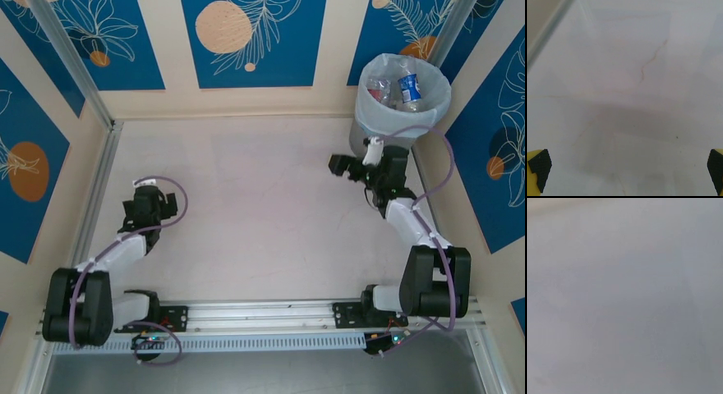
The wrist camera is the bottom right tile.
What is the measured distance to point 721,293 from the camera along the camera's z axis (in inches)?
12.80

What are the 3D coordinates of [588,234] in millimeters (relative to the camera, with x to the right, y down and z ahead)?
(-41, -67, 425)

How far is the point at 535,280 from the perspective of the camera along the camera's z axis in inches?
16.05

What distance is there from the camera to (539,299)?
15.23 inches

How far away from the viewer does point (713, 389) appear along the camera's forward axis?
276 millimetres

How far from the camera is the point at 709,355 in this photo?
29.3 centimetres

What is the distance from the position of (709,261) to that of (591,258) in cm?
11.8

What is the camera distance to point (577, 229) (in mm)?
437

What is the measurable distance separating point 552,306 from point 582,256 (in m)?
0.07

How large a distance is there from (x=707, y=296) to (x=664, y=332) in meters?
0.05

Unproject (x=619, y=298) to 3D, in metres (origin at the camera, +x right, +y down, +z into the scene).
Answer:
(-0.006, 0.003, 0.354)

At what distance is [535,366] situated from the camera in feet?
1.10

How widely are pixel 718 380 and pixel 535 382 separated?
5.93 inches

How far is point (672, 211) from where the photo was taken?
1.325ft

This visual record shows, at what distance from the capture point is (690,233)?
377mm

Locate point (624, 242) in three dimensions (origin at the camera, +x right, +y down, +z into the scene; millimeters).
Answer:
(-2, -54, 399)

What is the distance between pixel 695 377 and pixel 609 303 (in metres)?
0.11
